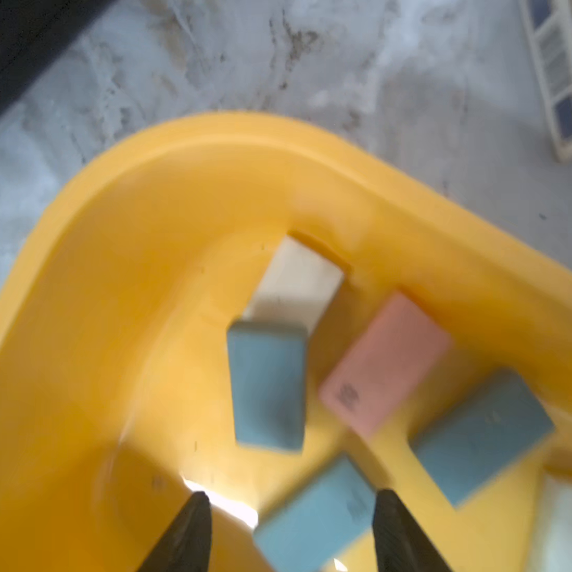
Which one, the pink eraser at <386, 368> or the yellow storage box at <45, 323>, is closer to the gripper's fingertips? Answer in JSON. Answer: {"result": "pink eraser"}
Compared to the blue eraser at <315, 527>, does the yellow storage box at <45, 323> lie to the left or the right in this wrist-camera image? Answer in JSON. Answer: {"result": "left"}
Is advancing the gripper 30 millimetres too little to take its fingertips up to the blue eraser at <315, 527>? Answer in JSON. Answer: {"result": false}
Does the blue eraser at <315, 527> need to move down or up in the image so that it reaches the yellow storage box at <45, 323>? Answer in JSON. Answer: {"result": "up"}
